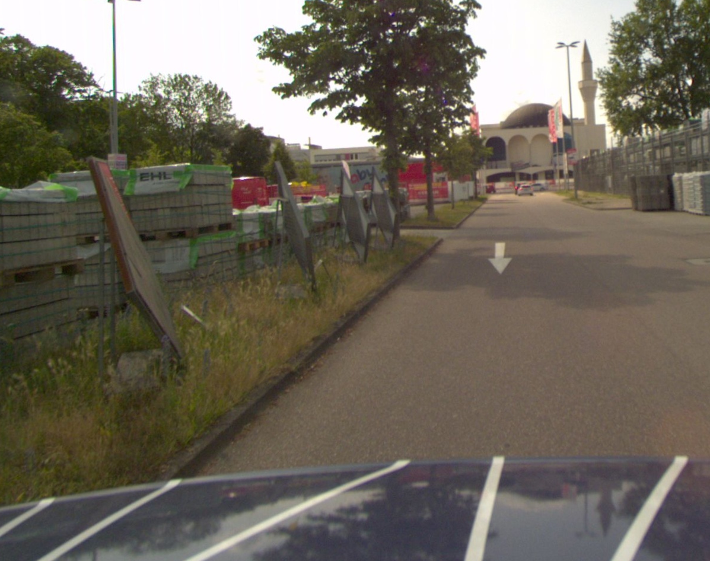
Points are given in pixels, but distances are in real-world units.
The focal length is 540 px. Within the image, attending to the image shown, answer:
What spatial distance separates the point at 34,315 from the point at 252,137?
2802 inches

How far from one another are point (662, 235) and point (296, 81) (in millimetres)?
10397

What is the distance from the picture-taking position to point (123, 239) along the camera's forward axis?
8.06m

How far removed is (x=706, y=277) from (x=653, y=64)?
57725mm

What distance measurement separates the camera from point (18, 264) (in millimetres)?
5347

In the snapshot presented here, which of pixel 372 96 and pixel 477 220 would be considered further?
pixel 477 220

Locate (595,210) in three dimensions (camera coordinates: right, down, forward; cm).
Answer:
(1231, -337, 2573)

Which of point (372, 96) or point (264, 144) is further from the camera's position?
point (264, 144)

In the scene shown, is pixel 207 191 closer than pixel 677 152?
Yes

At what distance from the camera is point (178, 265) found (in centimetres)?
765

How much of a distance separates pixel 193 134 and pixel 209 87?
673 cm

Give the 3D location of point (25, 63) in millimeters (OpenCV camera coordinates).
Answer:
(-37550, -26189, 73068)

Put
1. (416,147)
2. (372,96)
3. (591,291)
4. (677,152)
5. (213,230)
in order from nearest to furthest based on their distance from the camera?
(591,291) → (213,230) → (372,96) → (416,147) → (677,152)

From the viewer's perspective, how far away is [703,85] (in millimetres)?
43804

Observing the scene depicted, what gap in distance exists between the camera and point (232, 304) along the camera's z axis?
21.7 ft

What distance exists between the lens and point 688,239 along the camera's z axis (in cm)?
1239

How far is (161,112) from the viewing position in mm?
81595

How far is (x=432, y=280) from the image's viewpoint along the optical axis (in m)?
9.59

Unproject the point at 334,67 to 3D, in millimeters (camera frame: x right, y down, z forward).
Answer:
(-425, -4553, 11564)

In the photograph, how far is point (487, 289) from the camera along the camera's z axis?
27.5ft

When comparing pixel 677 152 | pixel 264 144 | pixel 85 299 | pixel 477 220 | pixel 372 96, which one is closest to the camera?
pixel 85 299

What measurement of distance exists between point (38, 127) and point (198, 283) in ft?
73.7

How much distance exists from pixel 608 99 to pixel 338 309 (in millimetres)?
59702
